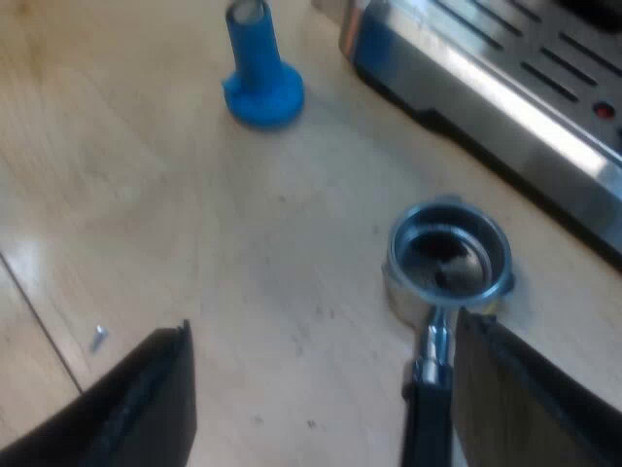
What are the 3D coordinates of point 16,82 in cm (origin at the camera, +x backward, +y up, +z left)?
(-41.4, 11.2, 21.0)

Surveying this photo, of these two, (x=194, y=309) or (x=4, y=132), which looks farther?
(x=4, y=132)

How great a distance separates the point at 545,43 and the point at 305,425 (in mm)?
242

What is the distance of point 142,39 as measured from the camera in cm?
42.8

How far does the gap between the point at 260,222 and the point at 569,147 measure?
0.560ft

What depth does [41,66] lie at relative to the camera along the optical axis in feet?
1.378

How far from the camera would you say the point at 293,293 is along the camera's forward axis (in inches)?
12.85

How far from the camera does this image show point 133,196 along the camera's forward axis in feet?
1.192

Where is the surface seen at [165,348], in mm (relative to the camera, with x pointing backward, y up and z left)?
(-106, -19, 27)

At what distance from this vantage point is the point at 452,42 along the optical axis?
331mm

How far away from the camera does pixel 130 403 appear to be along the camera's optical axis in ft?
0.280

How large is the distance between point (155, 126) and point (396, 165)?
0.520ft

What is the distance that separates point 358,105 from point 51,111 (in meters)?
0.204

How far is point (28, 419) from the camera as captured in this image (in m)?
0.301

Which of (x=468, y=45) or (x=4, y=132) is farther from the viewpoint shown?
(x=4, y=132)

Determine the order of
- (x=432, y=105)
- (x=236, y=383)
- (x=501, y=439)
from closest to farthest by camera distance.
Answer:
1. (x=501, y=439)
2. (x=236, y=383)
3. (x=432, y=105)

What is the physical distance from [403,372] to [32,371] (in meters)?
0.193

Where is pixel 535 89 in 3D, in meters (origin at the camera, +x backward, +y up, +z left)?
(-0.315, 0.082, -0.114)

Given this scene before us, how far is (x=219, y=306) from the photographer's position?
0.325 meters

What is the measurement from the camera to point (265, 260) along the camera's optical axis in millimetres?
337

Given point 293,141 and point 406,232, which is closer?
point 406,232

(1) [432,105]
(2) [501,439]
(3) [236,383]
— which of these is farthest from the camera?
(1) [432,105]

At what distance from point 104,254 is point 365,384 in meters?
0.167
